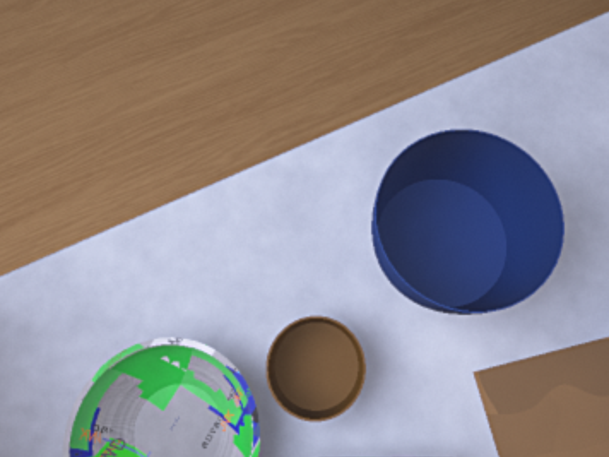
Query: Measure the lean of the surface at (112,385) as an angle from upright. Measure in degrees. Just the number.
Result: 34
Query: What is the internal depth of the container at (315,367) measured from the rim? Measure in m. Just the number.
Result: 0.039
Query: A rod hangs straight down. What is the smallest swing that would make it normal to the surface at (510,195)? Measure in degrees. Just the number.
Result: 82
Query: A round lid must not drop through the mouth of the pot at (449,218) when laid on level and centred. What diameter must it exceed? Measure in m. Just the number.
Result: 0.136
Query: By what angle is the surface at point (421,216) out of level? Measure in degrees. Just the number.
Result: 0
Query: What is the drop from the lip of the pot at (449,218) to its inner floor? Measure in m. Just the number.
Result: 0.092
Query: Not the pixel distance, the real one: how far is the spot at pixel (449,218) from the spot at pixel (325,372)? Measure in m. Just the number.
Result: 0.175
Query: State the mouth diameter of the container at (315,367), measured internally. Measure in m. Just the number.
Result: 0.074
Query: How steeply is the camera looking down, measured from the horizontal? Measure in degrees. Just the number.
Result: 77
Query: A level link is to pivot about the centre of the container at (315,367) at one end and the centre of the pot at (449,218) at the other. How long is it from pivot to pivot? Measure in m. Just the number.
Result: 0.155
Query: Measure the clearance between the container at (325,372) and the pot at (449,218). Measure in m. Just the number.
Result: 0.049
